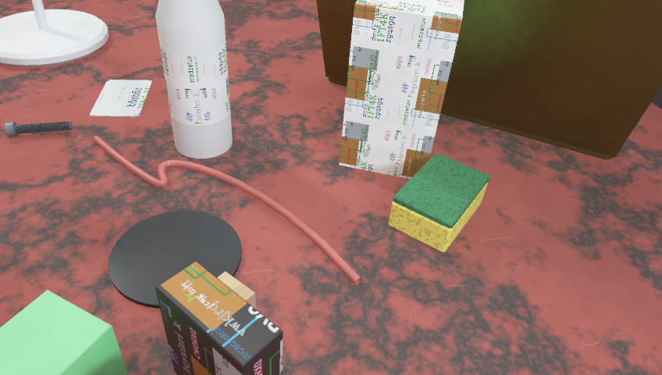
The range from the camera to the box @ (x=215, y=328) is 26.3 cm.
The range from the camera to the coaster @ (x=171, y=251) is 41.3 cm.
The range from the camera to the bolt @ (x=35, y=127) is 52.6 cm.
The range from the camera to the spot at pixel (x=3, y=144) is 51.5 cm.
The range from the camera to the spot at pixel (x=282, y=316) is 37.6 cm.
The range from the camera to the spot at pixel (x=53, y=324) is 29.7 cm.
